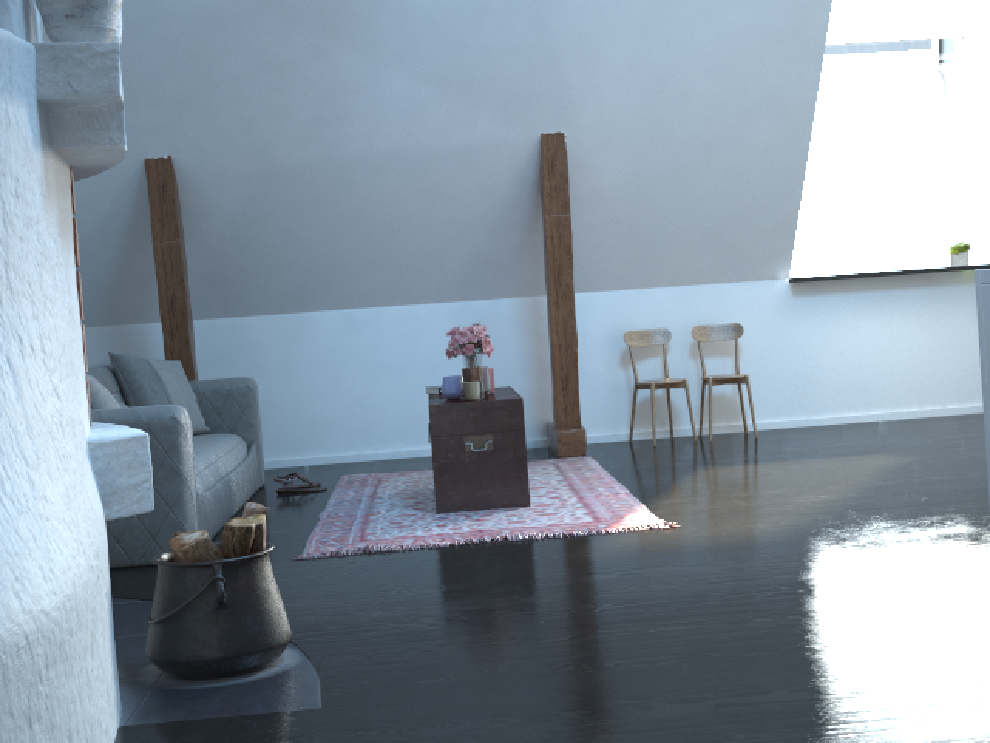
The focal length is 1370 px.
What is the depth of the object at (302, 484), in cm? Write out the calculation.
Edges: (275, 492), (325, 487)
Physical span ≈ 26.4 cm
Span in the image = √((325 - 275)² + (492 - 487)²) = 50 px
Distance from the camera = focal length · physical span / span in the image = 1370 · 26.4 / 50 = 723.4 cm
